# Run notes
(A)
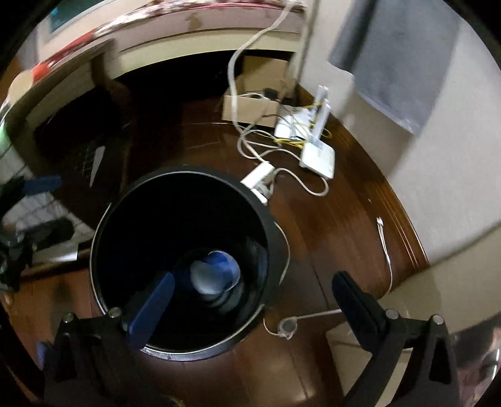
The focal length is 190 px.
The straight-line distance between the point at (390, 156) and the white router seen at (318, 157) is twenty-four centimetres.
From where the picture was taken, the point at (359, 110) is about fifty-one centimetres away.
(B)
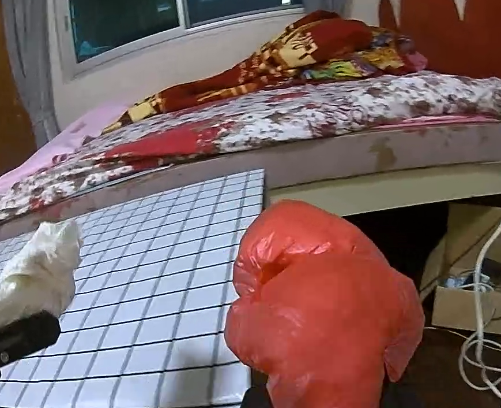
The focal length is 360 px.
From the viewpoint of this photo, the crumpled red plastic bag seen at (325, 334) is eight centimetres away.
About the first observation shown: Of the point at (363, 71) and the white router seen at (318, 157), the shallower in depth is the point at (363, 71).
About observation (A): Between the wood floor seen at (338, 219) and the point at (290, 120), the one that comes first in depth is the wood floor seen at (338, 219).
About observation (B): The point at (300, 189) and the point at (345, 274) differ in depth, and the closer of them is the point at (345, 274).
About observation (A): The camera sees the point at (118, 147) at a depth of forty-eight centimetres.
